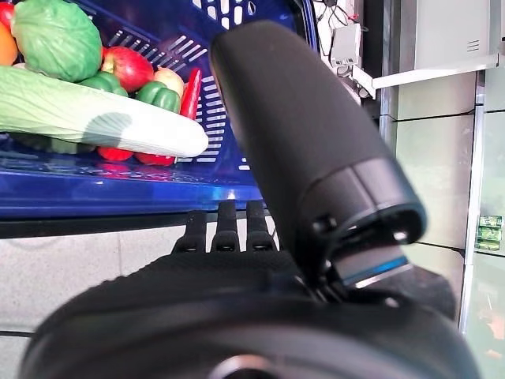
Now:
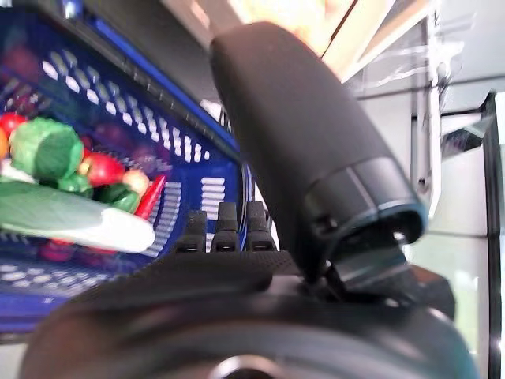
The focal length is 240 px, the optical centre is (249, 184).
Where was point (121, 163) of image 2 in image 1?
[148, 59]
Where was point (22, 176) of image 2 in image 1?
[41, 74]
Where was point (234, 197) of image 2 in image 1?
hidden
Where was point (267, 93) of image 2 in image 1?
moved
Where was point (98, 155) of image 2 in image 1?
[118, 49]
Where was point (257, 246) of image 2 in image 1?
on the gripper
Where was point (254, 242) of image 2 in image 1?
on the gripper
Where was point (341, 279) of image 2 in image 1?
on the gripper
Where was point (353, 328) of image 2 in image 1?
on the gripper
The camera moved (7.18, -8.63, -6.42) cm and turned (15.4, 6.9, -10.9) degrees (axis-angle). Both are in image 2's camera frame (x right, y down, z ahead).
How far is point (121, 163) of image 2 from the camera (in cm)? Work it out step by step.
Same point in image 1: (148, 59)
Lens distortion: small
Without the rotation = (148, 59) rotated by (-15.4, -6.9, 10.9) degrees = (144, 110)
Shift in y = 110 − 163 = -53 px
Pixels from centre = 110 − 184 = -74 px
Depth = (focal length × move down − pixels from centre × move ahead) ÷ shift = (240 × (-8.63) − (-74) × (-6.42)) ÷ (-53) = (-2071.2 − 475.08) ÷ (-53) = -2546.28 ÷ (-53) = 48.0 cm
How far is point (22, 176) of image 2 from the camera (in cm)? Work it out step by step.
Same point in image 1: (41, 74)
Lens distortion: small
Without the rotation = (41, 74) rotated by (-15.4, -6.9, 10.9) degrees = (31, 99)
Shift in y = 99 − 176 = -77 px
Pixels from centre = 99 − 184 = -85 px
Depth = (focal length × move down − pixels from centre × move ahead) ÷ shift = (240 × (-8.63) − (-85) × (-6.42)) ÷ (-77) = (-2071.2 − 545.7) ÷ (-77) = -2616.9 ÷ (-77) = 34.0 cm
